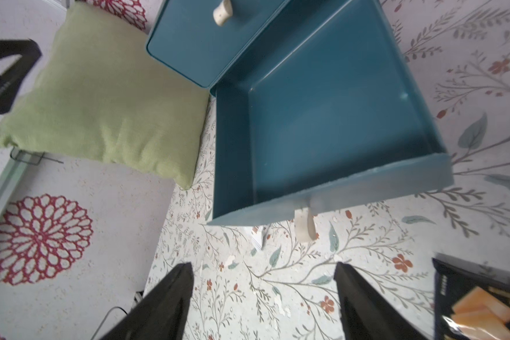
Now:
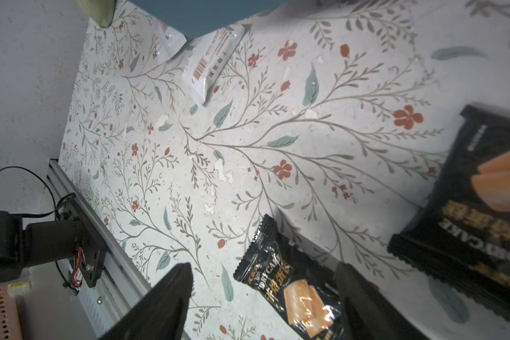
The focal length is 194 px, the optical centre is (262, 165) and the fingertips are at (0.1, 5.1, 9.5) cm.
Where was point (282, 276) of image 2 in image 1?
out of view
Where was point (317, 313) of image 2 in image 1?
out of view
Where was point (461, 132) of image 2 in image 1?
[436, 278]
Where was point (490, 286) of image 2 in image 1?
out of view
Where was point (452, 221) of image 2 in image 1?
out of view
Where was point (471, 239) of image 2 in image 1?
out of view
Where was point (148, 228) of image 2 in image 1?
out of view
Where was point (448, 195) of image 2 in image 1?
[444, 330]
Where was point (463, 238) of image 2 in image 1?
out of view
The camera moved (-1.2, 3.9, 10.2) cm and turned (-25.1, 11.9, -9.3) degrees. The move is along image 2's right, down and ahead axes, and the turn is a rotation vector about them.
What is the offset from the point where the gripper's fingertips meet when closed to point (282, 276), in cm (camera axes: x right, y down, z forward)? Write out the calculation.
Match in image 1: out of view, so can't triangulate
Depth ≈ 13.4 cm
Right of the camera ≈ 1.4 cm
Down from the camera ≈ 7.2 cm
Offset = (right, down, depth) − fingertips = (1.4, 7.2, 13.4) − (0.1, 5.1, 9.5) = (1.3, 2.1, 3.9) cm
If I closed now, would that point be between the fingertips? no
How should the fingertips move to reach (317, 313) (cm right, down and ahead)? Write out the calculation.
Match in image 1: out of view, so can't triangulate
Depth ≈ 12.3 cm
Right of the camera ≈ 3.5 cm
Down from the camera ≈ 8.7 cm
Offset = (right, down, depth) − fingertips = (3.5, 8.7, 12.3) − (0.1, 5.1, 9.5) = (3.4, 3.6, 2.8) cm
If I closed now, would that point be between the fingertips? no
